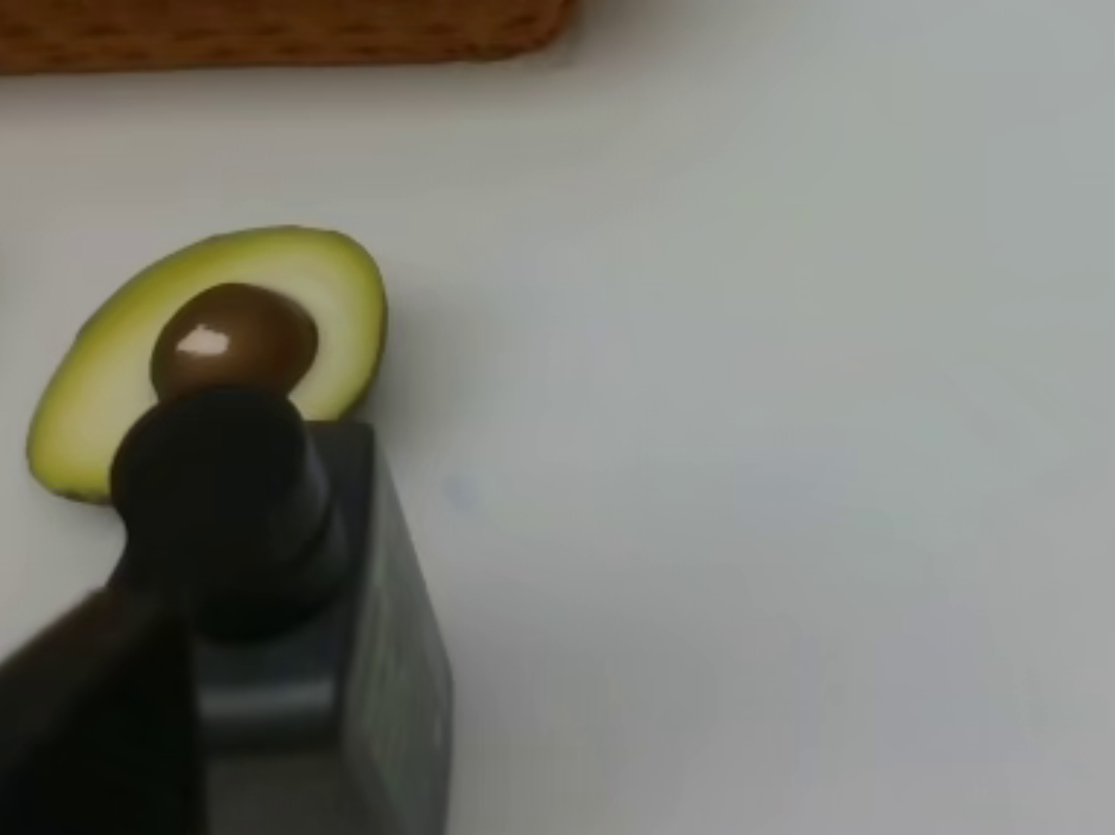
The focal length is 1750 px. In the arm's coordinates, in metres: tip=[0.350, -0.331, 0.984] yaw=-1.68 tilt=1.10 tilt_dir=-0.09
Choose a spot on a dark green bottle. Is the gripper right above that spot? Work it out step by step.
Dark green bottle: pixel (316, 681)
Going straight down, the gripper lands: below the picture
Gap right in the picture ≈ -0.081 m
Gap up in the picture ≈ 0.084 m
Picture right, in the arm's axes = (cos(yaw), sin(yaw)) = (cos(-1.68), sin(-1.68)) = (-0.109, -0.994)
Picture up, in the arm's axes = (-sin(yaw), cos(yaw)) = (0.994, -0.109)
Move = gap right × picture right + gap up × picture up = -0.081 × (-0.109, -0.994) + 0.084 × (0.994, -0.109) = (0.092, 0.071) m
Target = tip + move = (0.350, -0.331) + (0.092, 0.071) = (0.442, -0.260) m
Distance to move = √(0.092² + 0.071²) = 0.116 m
Lined up (within 0.02 m)? 0.116 ≥ 0.02, so no
